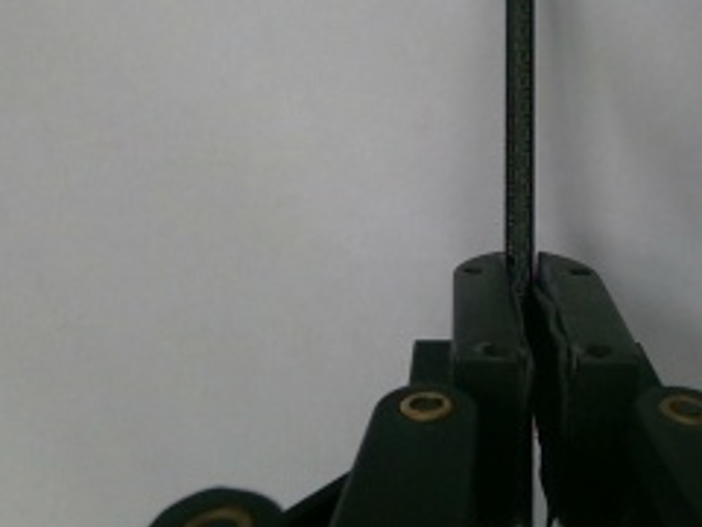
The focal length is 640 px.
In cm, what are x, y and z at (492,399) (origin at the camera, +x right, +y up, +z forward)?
(1.7, -1.6, 7.3)

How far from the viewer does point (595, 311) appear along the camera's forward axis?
0.079 meters

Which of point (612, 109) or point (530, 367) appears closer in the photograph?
point (530, 367)

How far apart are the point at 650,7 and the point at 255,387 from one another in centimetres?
11.1

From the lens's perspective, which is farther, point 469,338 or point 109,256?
point 109,256

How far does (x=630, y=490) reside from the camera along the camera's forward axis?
2.66 inches

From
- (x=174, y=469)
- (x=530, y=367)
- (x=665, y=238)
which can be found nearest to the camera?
(x=530, y=367)

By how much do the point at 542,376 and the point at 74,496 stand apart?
109 millimetres

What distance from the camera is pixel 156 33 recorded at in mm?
149

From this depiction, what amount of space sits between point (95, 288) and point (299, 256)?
0.046 meters

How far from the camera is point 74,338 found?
148mm

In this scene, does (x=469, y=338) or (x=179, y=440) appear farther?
(x=179, y=440)

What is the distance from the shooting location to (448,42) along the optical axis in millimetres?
130

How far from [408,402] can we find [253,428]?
0.073m

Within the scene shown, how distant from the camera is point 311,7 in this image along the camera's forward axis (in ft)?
0.456

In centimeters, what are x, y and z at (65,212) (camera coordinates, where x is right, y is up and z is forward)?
(-6.2, 1.1, 15.1)

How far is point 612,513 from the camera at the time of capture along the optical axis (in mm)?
71

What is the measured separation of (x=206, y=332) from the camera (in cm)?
14.0

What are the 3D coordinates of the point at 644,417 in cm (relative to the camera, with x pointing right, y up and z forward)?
(3.1, -1.6, 6.4)

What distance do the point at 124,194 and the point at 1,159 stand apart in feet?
0.104

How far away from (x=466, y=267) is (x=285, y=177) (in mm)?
55

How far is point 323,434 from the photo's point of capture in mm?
131

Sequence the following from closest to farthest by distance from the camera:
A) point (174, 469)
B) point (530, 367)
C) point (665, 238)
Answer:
point (530, 367)
point (665, 238)
point (174, 469)
